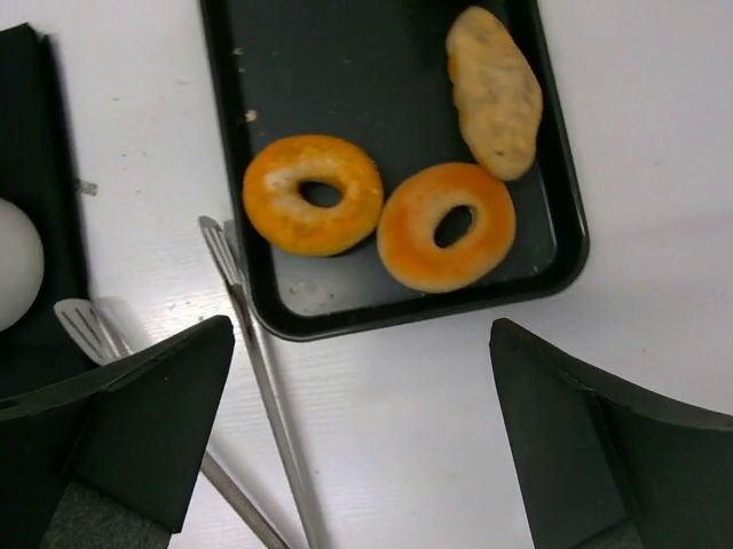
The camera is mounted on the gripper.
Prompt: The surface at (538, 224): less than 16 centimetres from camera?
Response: Nope

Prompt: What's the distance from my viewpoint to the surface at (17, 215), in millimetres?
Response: ~327 millimetres

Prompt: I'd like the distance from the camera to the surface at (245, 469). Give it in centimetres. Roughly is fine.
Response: ~33 centimetres

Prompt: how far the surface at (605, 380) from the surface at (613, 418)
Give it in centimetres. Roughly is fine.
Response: ~2 centimetres

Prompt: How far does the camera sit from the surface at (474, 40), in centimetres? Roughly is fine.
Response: ~30 centimetres

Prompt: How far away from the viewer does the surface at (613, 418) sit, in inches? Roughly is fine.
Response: ~3 inches

